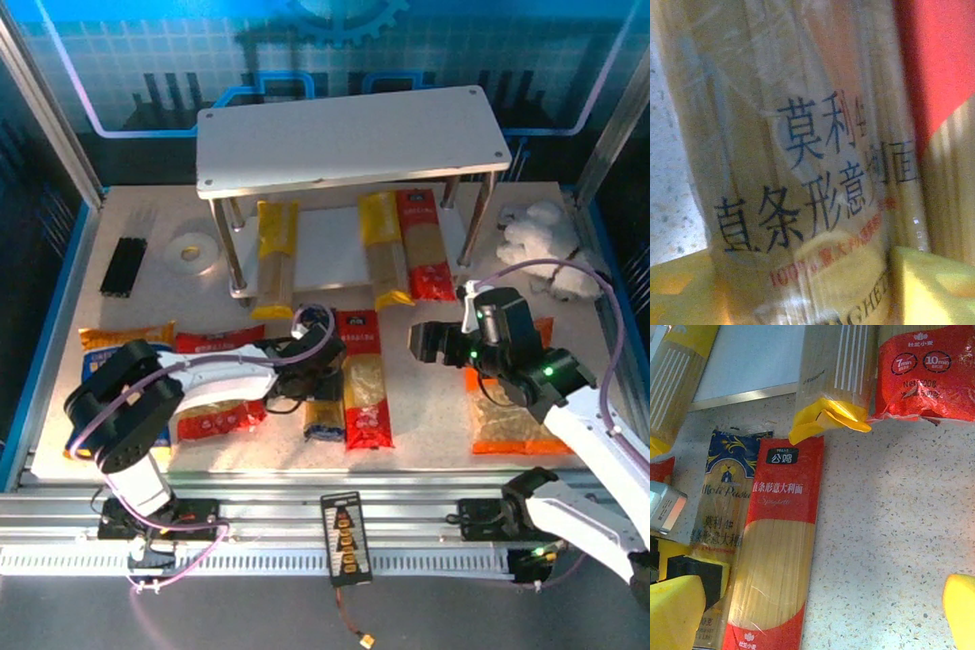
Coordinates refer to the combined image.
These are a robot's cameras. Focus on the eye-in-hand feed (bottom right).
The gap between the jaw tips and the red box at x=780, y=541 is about 18.9 centimetres.
